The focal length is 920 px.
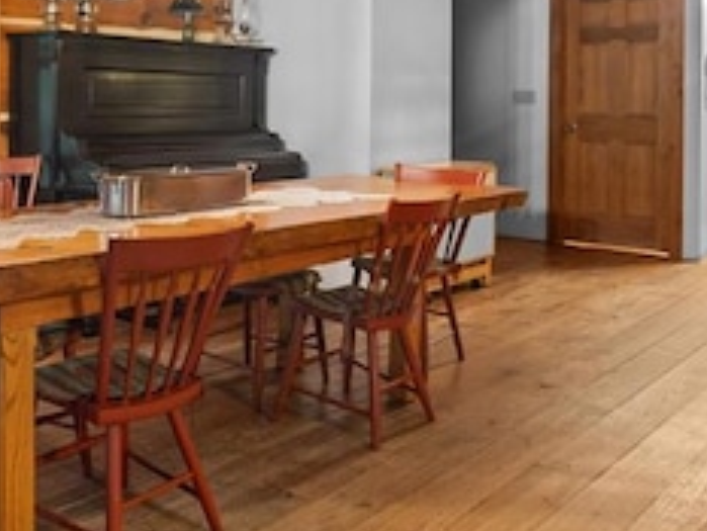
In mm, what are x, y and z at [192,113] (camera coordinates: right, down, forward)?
(-895, -844, 4927)

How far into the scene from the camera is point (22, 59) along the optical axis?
4.44m

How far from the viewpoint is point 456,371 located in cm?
405

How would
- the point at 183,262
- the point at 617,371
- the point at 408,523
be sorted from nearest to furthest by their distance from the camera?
the point at 183,262, the point at 408,523, the point at 617,371

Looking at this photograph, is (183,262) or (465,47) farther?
(465,47)

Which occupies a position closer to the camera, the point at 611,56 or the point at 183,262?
the point at 183,262

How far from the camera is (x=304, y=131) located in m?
5.39

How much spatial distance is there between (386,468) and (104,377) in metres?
1.14

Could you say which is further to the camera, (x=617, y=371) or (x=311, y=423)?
(x=617, y=371)

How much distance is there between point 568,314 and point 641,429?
1.71 metres

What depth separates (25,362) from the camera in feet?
6.95

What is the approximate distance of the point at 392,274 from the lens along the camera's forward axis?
3151mm

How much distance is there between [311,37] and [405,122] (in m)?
0.75

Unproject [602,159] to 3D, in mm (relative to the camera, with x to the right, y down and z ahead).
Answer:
(1870, -846, 7210)

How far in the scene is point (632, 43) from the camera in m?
6.93

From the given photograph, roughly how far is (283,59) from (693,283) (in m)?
2.91

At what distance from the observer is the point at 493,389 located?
3829 millimetres

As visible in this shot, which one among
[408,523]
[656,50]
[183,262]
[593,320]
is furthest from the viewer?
[656,50]

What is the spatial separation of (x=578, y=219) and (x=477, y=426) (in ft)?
14.0

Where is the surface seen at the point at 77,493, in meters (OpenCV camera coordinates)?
(-0.83, 0.66, 2.75)

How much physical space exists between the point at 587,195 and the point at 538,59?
1.13m

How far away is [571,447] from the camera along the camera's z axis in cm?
326

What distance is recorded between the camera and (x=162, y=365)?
260cm
